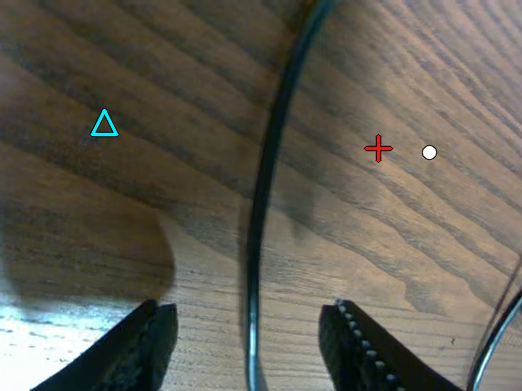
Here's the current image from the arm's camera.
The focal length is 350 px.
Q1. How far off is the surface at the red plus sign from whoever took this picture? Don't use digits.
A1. twelve centimetres

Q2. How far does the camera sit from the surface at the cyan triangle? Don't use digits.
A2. eight centimetres

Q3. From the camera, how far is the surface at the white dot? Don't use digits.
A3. fourteen centimetres

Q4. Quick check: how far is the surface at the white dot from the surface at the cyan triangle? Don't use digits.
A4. eleven centimetres

